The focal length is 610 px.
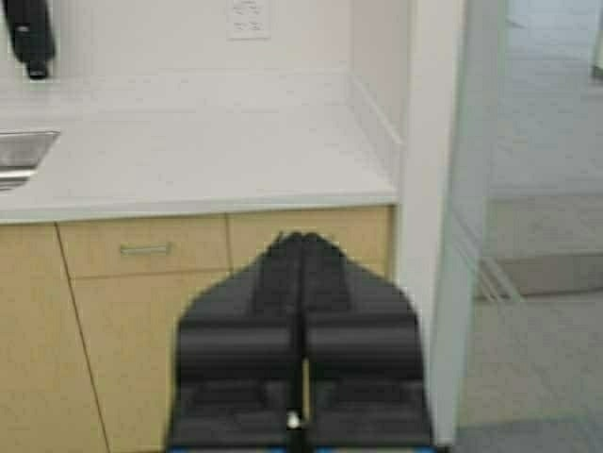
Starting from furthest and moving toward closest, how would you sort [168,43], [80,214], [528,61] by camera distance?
1. [168,43]
2. [80,214]
3. [528,61]

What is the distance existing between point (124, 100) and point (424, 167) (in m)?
0.87

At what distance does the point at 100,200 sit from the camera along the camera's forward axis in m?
1.15

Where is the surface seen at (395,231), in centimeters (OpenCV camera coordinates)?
(14.8, 3.9, 122.8)

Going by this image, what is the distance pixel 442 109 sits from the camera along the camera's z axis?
109.6cm

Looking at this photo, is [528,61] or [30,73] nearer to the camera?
[528,61]

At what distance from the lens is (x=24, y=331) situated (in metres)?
1.27

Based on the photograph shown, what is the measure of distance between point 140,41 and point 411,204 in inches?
33.08

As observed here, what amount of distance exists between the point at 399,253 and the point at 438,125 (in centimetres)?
27.9

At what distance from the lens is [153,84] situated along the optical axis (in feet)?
5.22

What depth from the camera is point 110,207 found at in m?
1.14

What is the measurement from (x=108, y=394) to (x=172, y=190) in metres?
0.53

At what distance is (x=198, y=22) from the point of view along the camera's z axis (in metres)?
1.54

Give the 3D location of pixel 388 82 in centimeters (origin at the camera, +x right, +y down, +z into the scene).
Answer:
(13.4, -25.9, 121.1)

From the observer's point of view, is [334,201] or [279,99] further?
[279,99]

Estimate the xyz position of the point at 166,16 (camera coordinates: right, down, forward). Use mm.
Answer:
(-390, -492, 1521)

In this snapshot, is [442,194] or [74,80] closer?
[442,194]

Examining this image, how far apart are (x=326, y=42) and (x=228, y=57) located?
0.26 m

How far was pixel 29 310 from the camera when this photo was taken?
49.28 inches

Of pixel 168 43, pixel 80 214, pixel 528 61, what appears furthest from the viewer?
pixel 168 43

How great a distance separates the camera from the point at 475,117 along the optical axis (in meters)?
1.00

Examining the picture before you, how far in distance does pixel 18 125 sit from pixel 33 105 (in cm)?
7.5

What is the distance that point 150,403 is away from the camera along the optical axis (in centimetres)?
140.1
